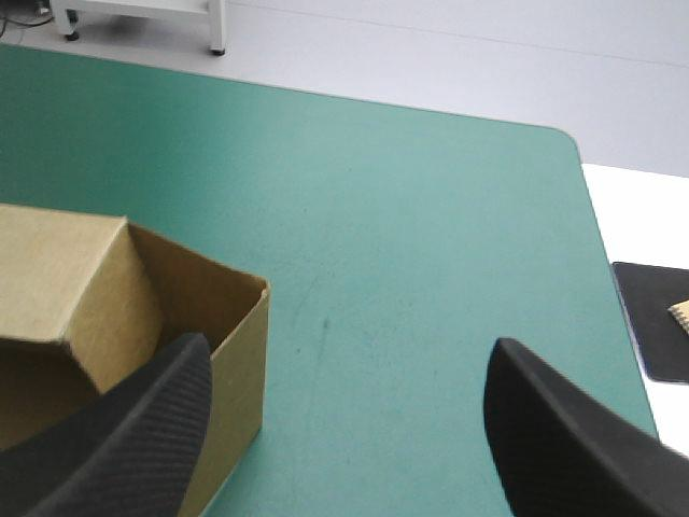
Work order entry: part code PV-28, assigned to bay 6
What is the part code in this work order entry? PV-28
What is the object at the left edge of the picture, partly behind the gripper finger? An open cardboard box
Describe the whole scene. A green surface with a rounded corner fills most of the view, with an open cardboard box on the left and two dark, ridged gripper fingers at the bottom. A flat black item lies on a white surface at the right edge. Behind is a pale floor, with part of a white piece of furniture at the top left.
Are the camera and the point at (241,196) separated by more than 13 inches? Yep.
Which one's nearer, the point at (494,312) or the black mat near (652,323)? The point at (494,312).
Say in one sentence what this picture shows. A gripper's two dark fingers are held over a mostly empty green surface with an open cardboard box on the left.
